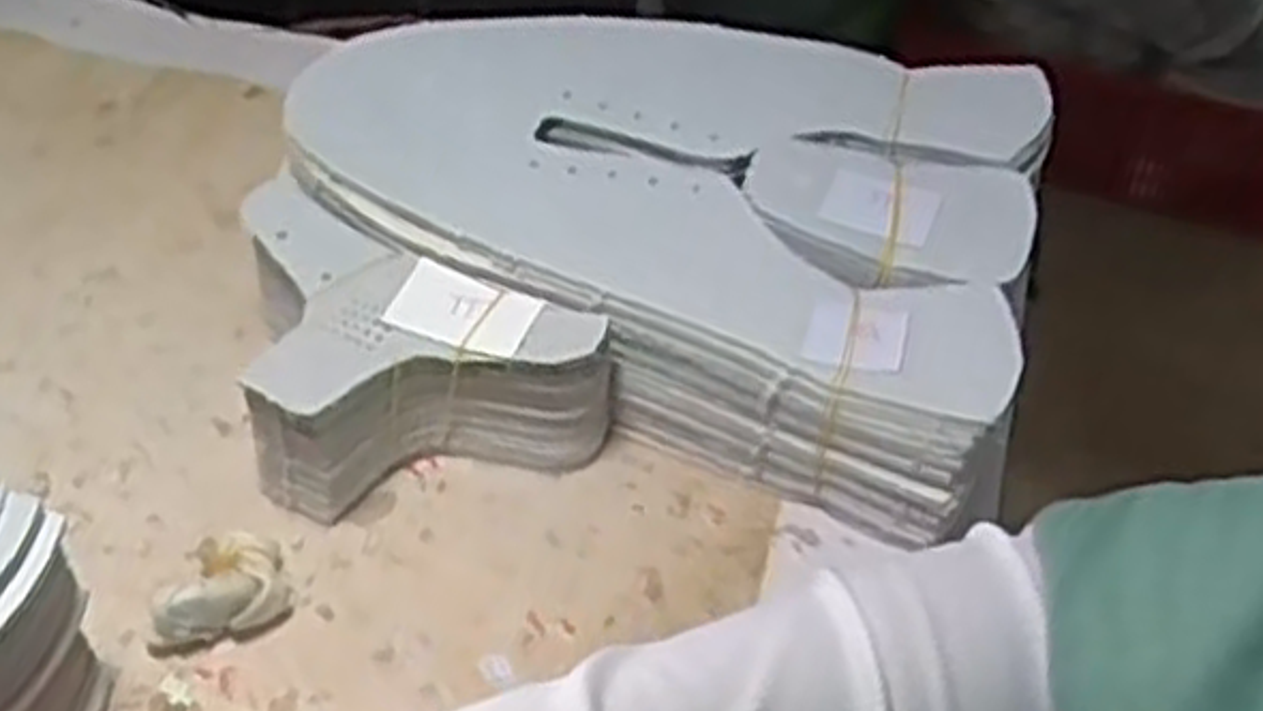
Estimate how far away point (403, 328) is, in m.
0.46
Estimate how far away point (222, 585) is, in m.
0.42
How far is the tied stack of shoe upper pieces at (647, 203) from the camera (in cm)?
54.3
